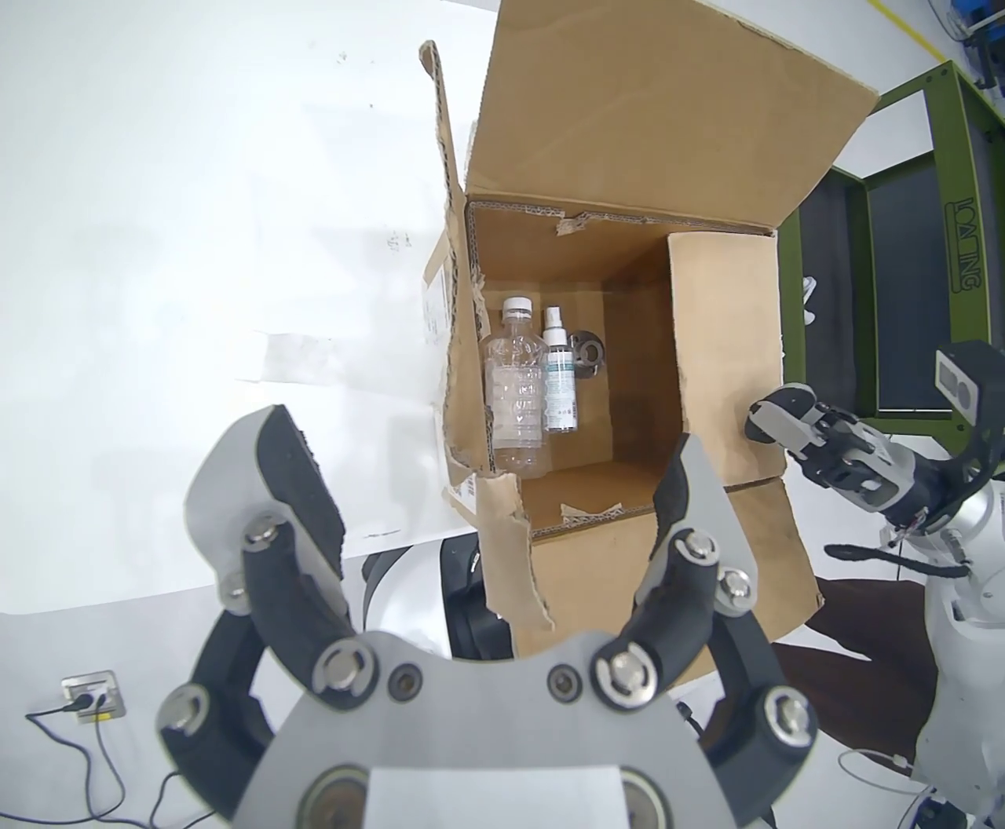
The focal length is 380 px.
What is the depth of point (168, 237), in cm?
31.1
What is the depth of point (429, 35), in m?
0.379
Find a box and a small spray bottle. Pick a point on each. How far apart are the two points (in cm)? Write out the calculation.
Box: at (639, 345), depth ≈ 45.2 cm
Small spray bottle: at (560, 367), depth ≈ 38.7 cm
Gap across the image ≈ 11.5 cm
Depth gap = 45.2 − 38.7 = 6.5 cm
Distance = √(gap across the image² + depth gap²) = √(11.5² + 6.5²) = 13.2 cm
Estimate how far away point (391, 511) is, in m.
0.387
